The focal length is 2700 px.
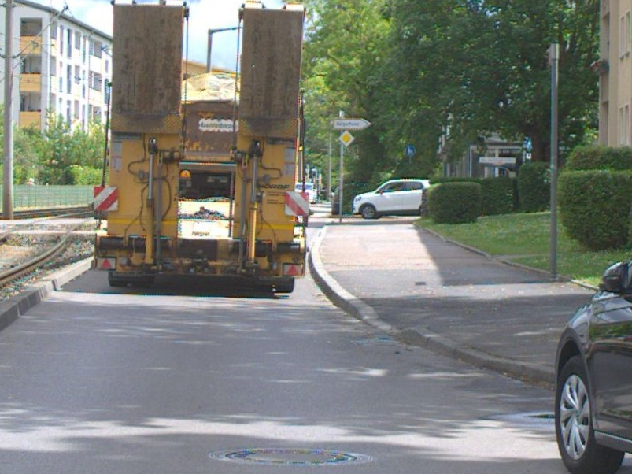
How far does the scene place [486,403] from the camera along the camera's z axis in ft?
59.8

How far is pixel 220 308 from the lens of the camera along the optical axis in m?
29.5

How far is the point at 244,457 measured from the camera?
14239 mm

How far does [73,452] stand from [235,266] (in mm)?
17380

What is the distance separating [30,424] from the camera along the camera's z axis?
15875 millimetres

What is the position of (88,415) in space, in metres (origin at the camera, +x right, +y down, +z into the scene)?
(-1.40, 1.09, 16.62)

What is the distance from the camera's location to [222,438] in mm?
15094

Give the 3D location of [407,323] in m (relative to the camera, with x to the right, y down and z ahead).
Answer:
(0.92, 0.86, 27.18)

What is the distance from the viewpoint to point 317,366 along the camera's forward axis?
69.1 feet

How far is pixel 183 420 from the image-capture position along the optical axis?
16.3 metres

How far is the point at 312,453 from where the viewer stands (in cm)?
1451

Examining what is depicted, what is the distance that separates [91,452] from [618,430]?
2.92m

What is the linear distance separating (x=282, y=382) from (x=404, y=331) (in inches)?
240

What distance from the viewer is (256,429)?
15.8 metres

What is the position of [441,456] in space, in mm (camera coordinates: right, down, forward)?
(675, 1164, 14488)

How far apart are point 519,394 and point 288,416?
108 inches

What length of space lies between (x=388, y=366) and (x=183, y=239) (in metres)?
10.7
